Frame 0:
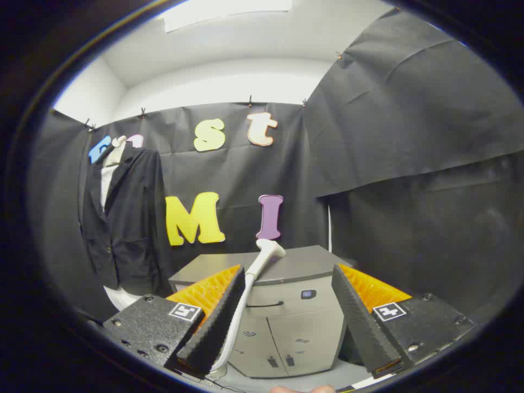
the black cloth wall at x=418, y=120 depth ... 276 millimeters
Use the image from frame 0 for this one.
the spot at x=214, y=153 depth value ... 983 millimeters
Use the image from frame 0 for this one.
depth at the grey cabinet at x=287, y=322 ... 393 millimeters
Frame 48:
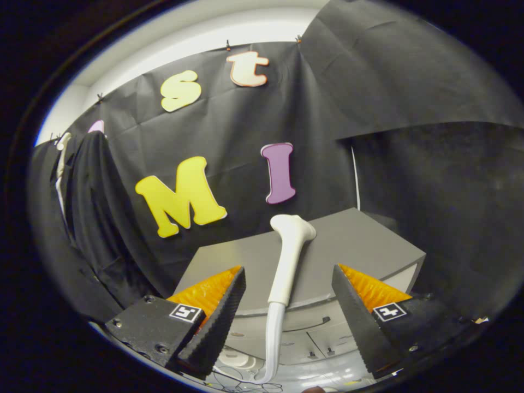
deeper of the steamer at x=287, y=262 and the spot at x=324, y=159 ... the spot at x=324, y=159
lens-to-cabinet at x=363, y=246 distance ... 313 millimeters
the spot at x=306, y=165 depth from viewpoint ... 780 millimeters
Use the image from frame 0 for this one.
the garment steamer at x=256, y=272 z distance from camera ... 428 millimeters
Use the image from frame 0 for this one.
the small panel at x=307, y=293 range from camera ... 399 millimeters
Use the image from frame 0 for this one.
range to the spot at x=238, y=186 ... 991 millimeters
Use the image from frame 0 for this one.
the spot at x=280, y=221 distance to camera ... 1032 millimeters
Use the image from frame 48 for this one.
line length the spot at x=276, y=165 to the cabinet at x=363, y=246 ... 546 millimeters
